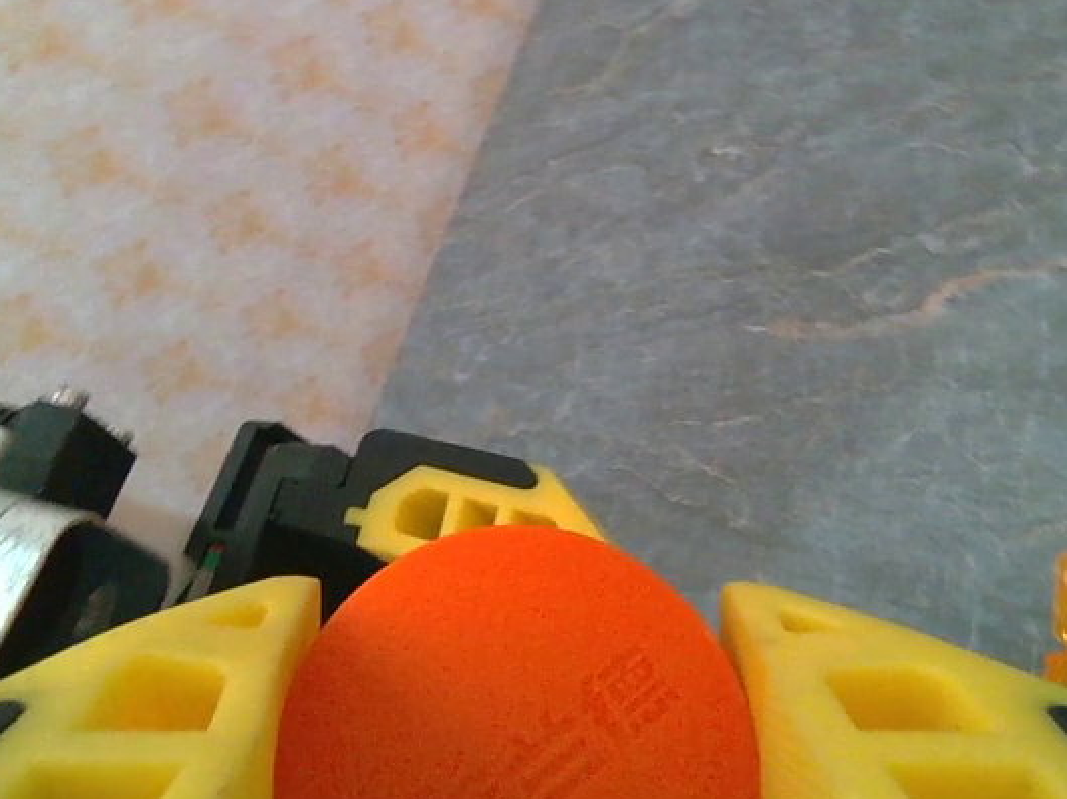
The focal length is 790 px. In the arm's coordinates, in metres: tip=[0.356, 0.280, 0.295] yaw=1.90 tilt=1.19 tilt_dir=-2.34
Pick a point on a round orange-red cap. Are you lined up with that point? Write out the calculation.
Round orange-red cap: pixel (514, 671)
Spot straight below the gripper: (534, 617)
Offset right in the picture ≈ 0.011 m, ignoring height (the point only appears left of the landing spot because of the viewpoint)
Offset up in the picture ≈ -0.008 m
Picture right, in the arm's axes = (cos(yaw), sin(yaw)) = (cos(1.90), sin(1.90)) = (-0.323, 0.946)
Picture up, in the arm's axes = (-sin(yaw), cos(yaw)) = (-0.946, -0.323)
Move = offset right · picture right + offset up · picture up = 0.011 · (-0.323, 0.946) + (-0.008) · (-0.946, -0.323) = (0.004, 0.013) m
New position = tip + move = (0.356, 0.280) + (0.004, 0.013) = (0.360, 0.293) m
Distance to move = √(0.004² + 0.013²) = 0.014 m
Lined up (within 0.02 m)? 0.014 < 0.02, so yes
